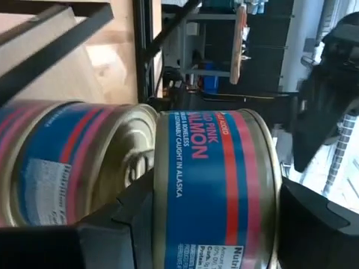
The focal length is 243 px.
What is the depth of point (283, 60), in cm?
403.0
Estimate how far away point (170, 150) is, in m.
0.09
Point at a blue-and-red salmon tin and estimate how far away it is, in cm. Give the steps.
Position in the image: (215, 186)
Opposite edges: (154, 189), (280, 189)
Span in pixels = 280 − 154 = 126 px
Real span ≈ 4.3 cm
Distance from the camera = focal length × real span / span in pixels = 243 × 4.3 / 126 = 8.3 cm
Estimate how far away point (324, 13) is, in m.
3.68
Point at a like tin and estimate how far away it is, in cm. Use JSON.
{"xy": [45, 165], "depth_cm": 9.9}
